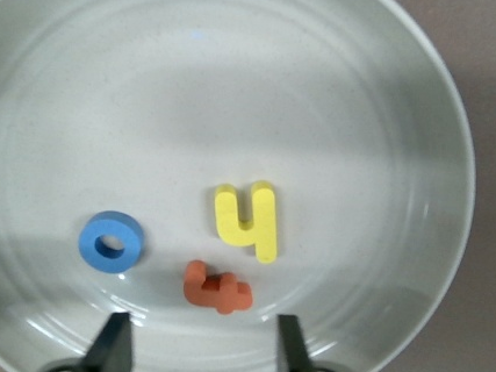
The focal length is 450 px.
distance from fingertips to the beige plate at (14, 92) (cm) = 11.1
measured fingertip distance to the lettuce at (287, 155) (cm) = No lettuce in this image
